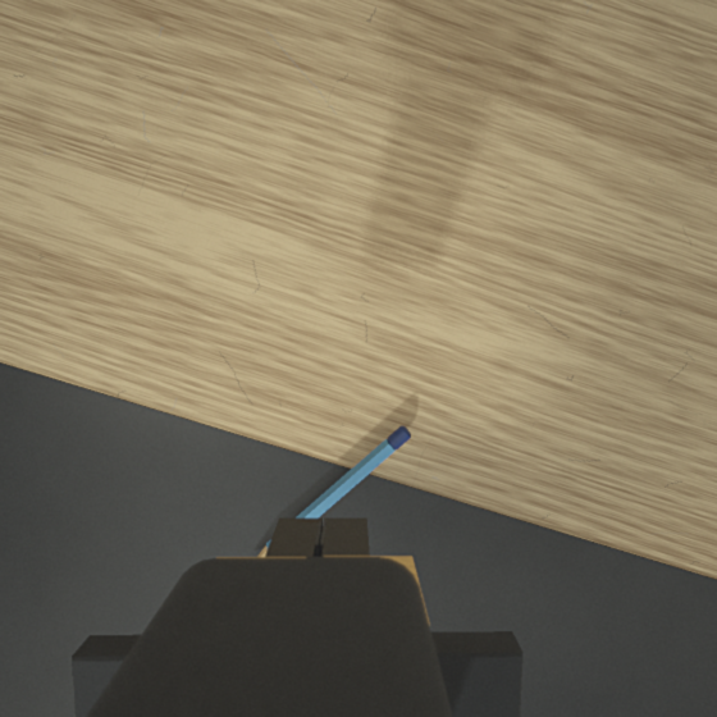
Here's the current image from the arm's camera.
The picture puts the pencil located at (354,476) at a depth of 7 in.
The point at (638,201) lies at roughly 6 in from the camera.
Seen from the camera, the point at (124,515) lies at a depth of 7 in.
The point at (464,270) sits 7 in from the camera.
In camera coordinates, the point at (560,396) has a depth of 7 in.
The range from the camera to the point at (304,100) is 6 in.
